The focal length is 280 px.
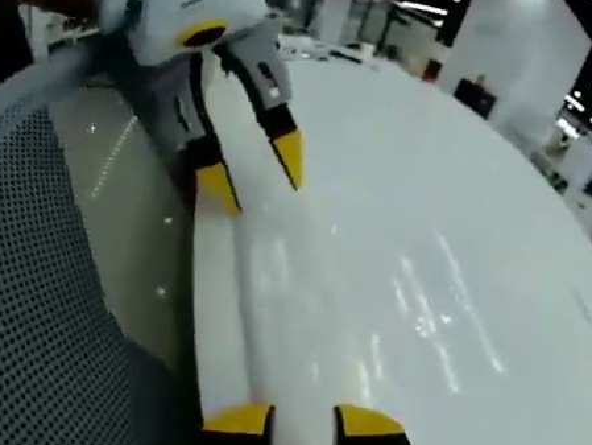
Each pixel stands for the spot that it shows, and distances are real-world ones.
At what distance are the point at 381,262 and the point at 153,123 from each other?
0.182 meters

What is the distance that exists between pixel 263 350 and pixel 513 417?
7.99 inches

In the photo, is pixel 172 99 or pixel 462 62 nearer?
pixel 172 99

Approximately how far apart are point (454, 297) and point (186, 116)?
0.754 feet

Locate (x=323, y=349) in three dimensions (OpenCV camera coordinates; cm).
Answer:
(1.6, 7.3, 14.9)

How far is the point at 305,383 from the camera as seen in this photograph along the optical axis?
132mm

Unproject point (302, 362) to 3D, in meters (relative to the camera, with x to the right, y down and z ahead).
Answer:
(0.004, 0.077, 0.141)

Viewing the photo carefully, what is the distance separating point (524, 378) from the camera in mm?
152

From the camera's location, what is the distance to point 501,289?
0.711 feet

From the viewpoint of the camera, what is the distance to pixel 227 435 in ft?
0.220

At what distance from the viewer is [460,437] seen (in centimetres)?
11.5

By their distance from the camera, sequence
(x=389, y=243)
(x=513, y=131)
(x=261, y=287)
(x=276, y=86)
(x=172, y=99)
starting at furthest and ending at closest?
(x=513, y=131)
(x=389, y=243)
(x=261, y=287)
(x=276, y=86)
(x=172, y=99)

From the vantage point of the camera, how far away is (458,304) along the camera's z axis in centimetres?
19.5

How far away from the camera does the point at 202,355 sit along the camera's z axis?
13.1 centimetres

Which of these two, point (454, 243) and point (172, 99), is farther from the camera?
point (454, 243)

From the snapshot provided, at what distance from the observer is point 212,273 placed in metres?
0.170

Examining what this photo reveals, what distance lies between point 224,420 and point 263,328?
0.077 m

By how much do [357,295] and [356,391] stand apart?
2.62 inches

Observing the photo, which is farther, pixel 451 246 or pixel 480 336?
pixel 451 246

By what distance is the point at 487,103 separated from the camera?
5.777ft

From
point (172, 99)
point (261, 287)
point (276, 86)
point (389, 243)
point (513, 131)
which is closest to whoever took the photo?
point (172, 99)

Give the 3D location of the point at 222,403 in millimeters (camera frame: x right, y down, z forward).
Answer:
(-38, 90, 115)

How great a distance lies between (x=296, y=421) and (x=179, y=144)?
15.6 cm
